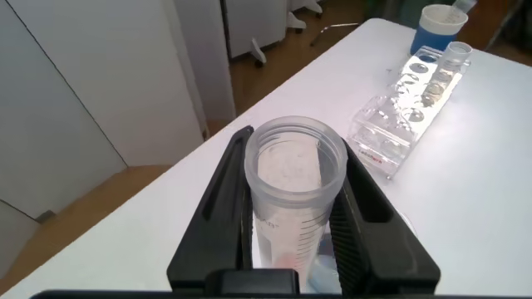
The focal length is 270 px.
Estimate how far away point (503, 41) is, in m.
1.671
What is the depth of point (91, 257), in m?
0.318
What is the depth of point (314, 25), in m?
1.946
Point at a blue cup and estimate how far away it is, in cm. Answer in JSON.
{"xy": [442, 21], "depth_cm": 50.3}
